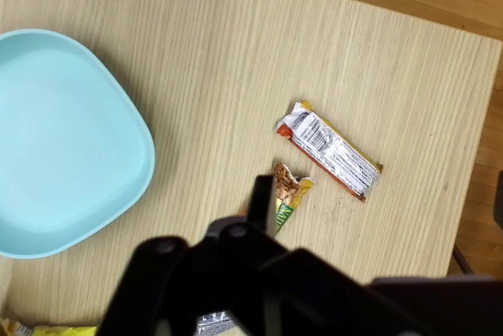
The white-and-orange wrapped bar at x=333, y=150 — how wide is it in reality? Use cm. 3.8 centimetres
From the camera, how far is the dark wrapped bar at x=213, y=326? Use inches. 16.8 inches
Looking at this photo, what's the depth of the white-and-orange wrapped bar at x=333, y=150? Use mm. 417 millimetres
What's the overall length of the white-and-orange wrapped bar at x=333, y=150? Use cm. 11.6 centimetres
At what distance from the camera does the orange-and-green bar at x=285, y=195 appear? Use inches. 16.3 inches
